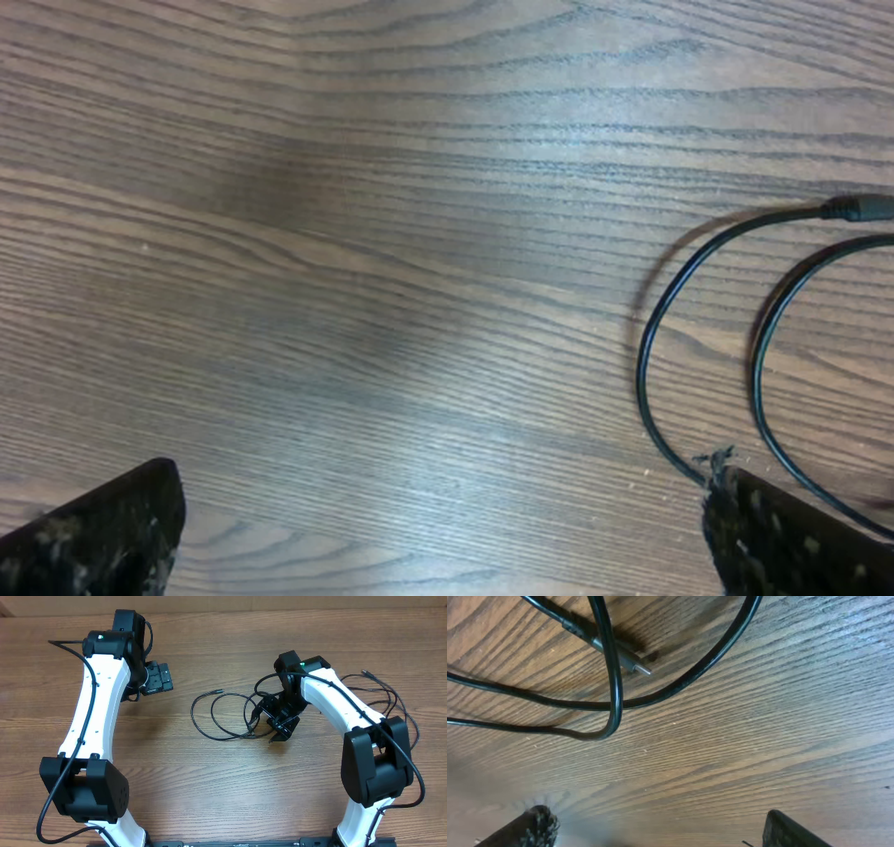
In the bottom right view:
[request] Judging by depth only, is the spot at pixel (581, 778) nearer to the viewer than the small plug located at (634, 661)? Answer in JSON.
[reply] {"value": false}
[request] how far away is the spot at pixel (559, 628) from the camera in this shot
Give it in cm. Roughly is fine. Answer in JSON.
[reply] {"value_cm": 14}
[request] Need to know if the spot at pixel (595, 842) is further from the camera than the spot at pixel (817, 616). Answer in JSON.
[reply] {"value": true}
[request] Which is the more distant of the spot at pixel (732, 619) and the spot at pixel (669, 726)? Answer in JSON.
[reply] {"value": "spot at pixel (669, 726)"}
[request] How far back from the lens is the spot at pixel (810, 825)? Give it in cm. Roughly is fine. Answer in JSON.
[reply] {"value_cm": 25}
